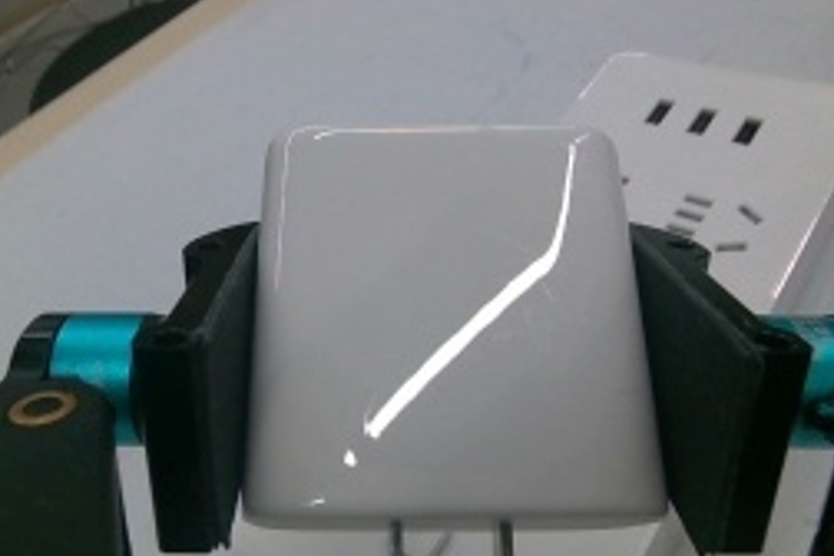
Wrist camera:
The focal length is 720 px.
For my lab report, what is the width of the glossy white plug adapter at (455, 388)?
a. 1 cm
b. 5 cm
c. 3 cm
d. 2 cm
b. 5 cm
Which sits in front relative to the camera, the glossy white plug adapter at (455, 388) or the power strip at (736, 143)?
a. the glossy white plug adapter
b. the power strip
a. the glossy white plug adapter
